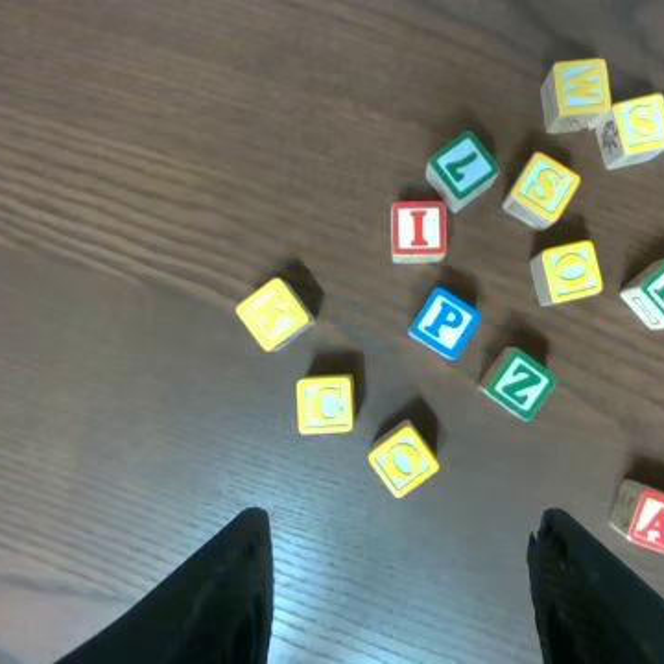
If the picture were reflected across its vertical centre line, is the yellow block @ [325, 390] then to the left or right of the green block @ [517, 384]?
right
Which direction should a lid resting on the blue block @ [443, 325] be shifted in the image to cover the yellow block @ [325, 390] instead, right or left?
left
If the gripper is at the image centre, which way, left or right, must it move in the image to get away from the blue block @ [443, 325]?
left
If a crop mistakenly cut the green block @ [517, 384] out of the photo, which half was removed, left or right?
right
